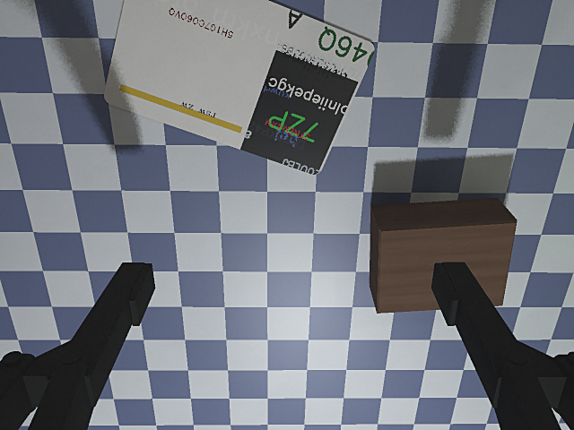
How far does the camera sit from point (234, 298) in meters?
0.232

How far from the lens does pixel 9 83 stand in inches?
7.28

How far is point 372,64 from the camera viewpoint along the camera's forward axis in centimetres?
18.4

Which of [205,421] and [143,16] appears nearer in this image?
[143,16]

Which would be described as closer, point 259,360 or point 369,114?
point 369,114

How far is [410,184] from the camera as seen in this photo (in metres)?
0.207

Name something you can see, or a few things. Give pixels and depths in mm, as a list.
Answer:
- block (437,240): 195 mm
- card (239,74): 184 mm

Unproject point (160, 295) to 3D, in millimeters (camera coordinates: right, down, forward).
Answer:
(-57, 36, 230)

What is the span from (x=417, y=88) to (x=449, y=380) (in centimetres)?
15.2

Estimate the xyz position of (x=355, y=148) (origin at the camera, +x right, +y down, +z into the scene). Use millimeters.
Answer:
(27, -26, 199)

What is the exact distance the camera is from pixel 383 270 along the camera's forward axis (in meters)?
0.201

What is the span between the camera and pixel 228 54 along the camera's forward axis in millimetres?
181

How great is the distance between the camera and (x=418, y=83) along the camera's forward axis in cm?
18.8

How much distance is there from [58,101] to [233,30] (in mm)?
70

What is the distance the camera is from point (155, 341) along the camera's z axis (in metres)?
0.243

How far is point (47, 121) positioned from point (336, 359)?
166 mm

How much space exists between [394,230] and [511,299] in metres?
0.083

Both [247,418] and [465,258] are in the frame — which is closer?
[465,258]
